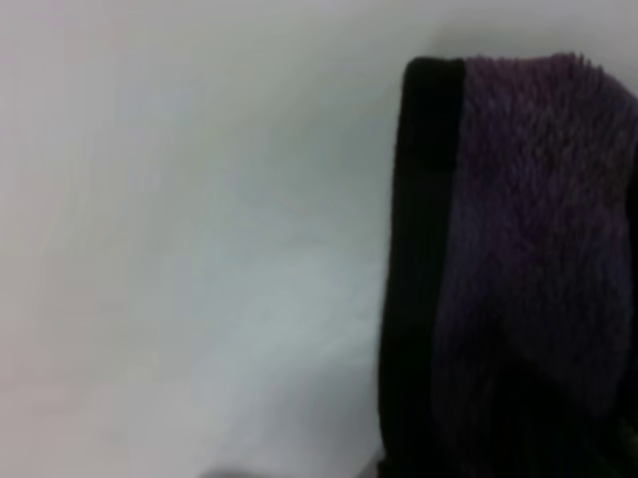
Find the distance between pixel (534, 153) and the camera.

12.4 centimeters.

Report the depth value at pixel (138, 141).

13.6 centimeters.

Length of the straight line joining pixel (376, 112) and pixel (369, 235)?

2.7 centimeters.

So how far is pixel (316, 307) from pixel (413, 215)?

3.0 centimeters.

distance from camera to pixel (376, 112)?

13.5 centimeters.

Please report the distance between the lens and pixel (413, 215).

13.3 centimeters.

